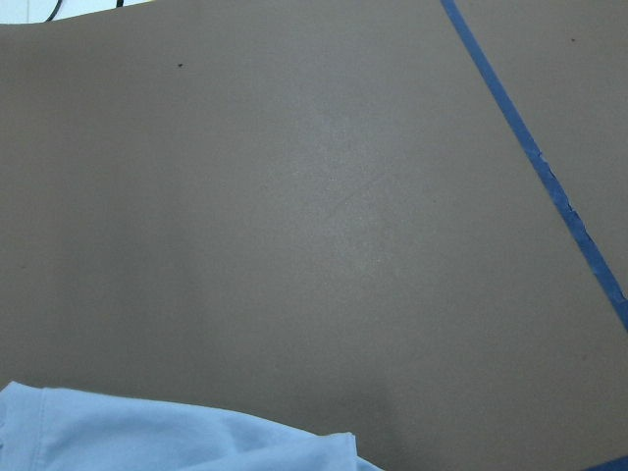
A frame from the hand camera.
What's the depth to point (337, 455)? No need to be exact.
22 centimetres
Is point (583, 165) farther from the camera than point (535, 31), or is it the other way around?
point (535, 31)
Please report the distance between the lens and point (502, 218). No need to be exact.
28 centimetres
